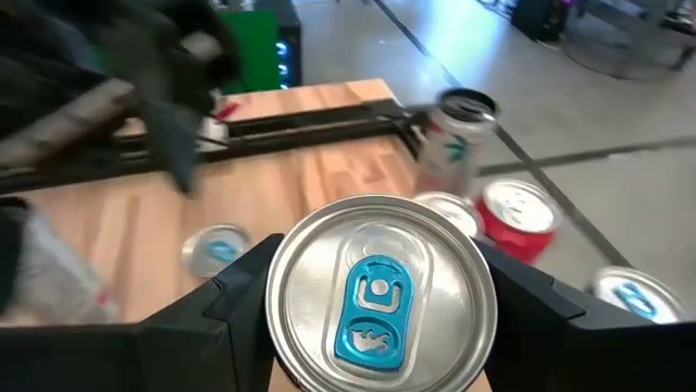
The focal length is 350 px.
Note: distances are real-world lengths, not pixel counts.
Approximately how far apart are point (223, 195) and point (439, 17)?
3.482 meters

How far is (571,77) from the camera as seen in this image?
2591 mm

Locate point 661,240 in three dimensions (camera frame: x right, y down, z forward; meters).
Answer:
(1.399, 0.213, 1.547)

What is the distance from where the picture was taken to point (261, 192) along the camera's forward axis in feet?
1.652

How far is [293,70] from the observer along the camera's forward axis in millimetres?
1878

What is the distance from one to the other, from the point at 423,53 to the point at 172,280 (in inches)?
109.58

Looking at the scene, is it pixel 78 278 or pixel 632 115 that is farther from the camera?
pixel 632 115

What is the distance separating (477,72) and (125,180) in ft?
8.583

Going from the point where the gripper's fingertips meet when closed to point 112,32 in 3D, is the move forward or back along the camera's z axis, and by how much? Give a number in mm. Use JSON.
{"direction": "forward", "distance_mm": 40}

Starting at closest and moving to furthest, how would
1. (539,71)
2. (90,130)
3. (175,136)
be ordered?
(175,136)
(90,130)
(539,71)

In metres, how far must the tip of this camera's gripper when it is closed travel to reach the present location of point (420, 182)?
0.263

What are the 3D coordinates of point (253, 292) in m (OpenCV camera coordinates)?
(-0.018, 0.020, 0.071)

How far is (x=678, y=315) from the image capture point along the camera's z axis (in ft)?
0.652

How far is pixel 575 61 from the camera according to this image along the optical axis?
2.788 m

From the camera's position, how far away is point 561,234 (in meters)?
1.555

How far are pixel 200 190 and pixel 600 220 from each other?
5.870ft

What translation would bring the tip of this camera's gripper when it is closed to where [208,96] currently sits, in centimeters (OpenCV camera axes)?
(-8.4, -7.0, 7.9)

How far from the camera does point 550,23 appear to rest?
2.881 m

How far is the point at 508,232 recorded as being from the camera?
260 millimetres

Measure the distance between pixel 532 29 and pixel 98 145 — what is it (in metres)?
3.578

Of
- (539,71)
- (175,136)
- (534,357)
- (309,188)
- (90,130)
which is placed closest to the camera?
(534,357)

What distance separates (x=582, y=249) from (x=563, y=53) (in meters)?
2.099

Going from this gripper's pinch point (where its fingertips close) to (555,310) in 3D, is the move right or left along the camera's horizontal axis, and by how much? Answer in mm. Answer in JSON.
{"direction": "right", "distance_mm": 27}

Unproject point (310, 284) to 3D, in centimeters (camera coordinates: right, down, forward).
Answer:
(-0.8, 2.1, 7.9)

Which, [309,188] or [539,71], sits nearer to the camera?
[309,188]

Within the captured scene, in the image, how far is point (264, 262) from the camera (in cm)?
8.3
